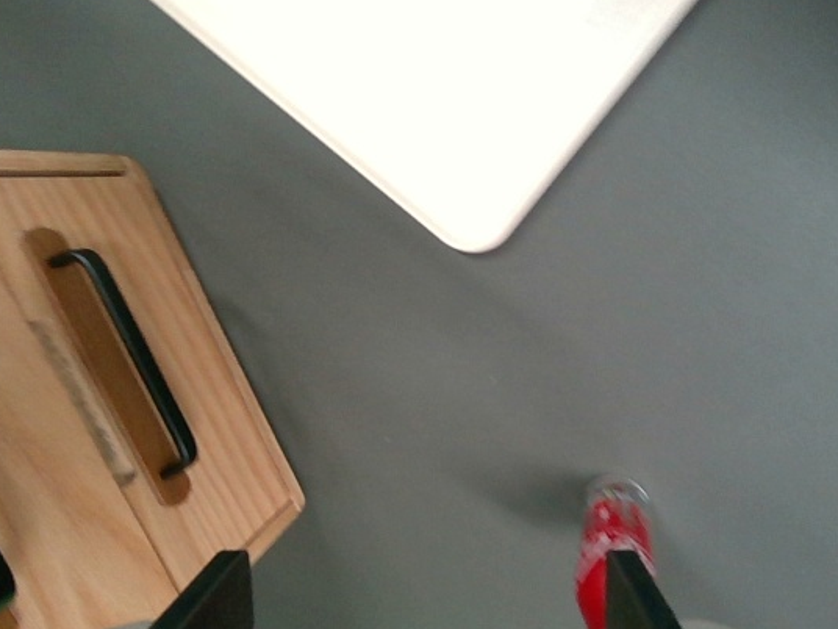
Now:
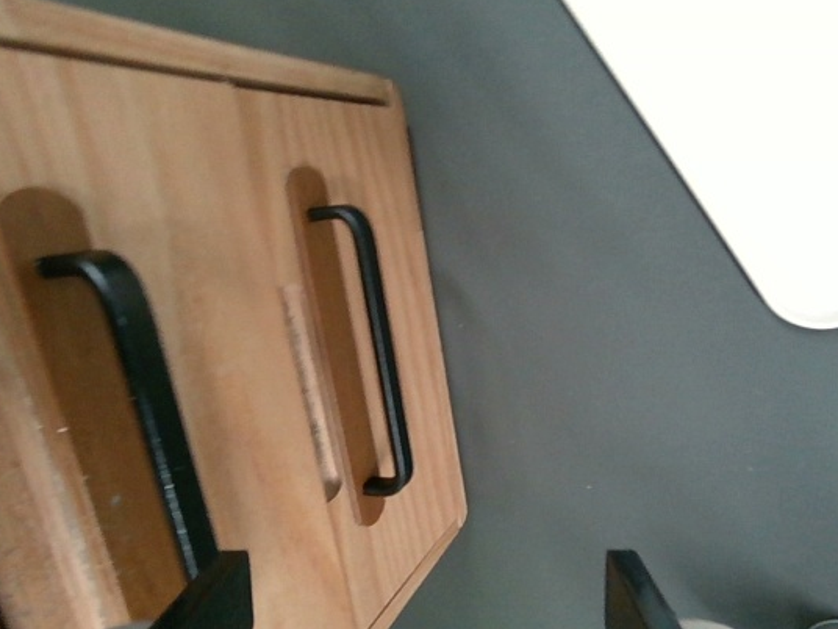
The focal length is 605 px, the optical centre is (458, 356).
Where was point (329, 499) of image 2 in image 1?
[122, 485]
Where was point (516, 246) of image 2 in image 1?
[264, 258]
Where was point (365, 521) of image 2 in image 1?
[169, 502]
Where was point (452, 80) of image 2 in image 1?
[174, 143]
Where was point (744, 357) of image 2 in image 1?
[452, 291]
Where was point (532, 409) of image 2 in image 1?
[322, 388]
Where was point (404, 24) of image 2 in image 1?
[126, 110]
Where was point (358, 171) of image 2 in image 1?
[102, 227]
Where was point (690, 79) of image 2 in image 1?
[334, 95]
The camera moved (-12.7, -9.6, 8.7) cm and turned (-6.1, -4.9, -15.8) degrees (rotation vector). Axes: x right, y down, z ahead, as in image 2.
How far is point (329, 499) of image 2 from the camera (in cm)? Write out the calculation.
In image 1: (122, 485)
Lens distortion: small
Corrected for the turn = (122, 485) rotated by (6.1, 4.9, 15.8) degrees = (176, 332)
Shift in y = 332 − 499 = -167 px
Pixels from centre = 332 − 356 = -24 px
Depth = (focal length × move down − pixels from centre × move ahead) ÷ shift = (605 × (-9.6) − (-24) × 8.7) ÷ (-167) = (-5808 − (-208.8)) ÷ (-167) = -5599.2 ÷ (-167) = 33.5 cm
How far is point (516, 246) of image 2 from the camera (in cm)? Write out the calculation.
In image 1: (264, 258)
Lens distortion: small
Corrected for the turn = (264, 258) rotated by (6.1, 4.9, 15.8) degrees = (357, 151)
Shift in x = 357 − 516 = -159 px
Pixels from centre = 357 − 458 = -101 px
Depth = (focal length × move right − pixels from centre × move ahead) ÷ shift = (605 × (-12.7) − (-101) × 8.7) ÷ (-159) = (-7683.5 − (-878.7)) ÷ (-159) = -6804.8 ÷ (-159) = 42.8 cm
